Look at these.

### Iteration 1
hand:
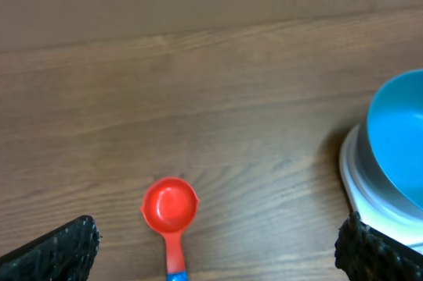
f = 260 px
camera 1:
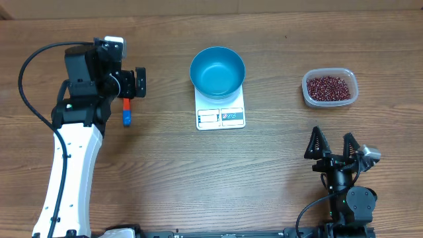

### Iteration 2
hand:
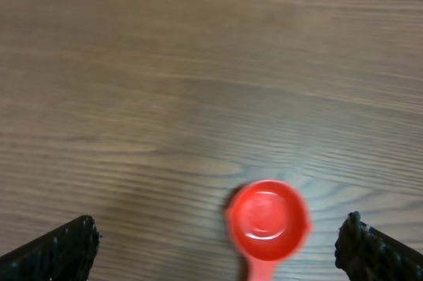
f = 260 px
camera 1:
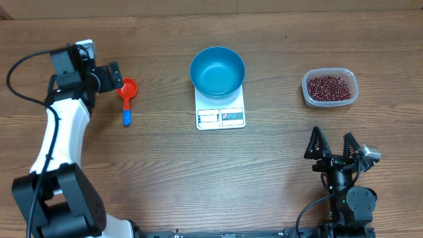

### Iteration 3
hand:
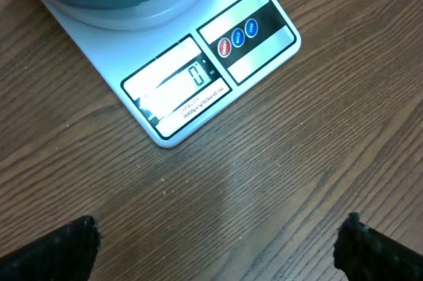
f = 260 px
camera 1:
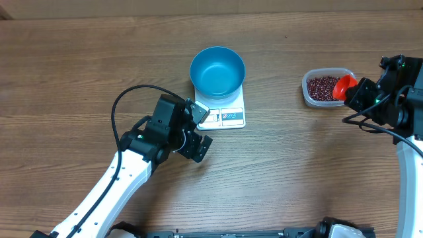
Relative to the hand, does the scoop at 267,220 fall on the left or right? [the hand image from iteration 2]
right
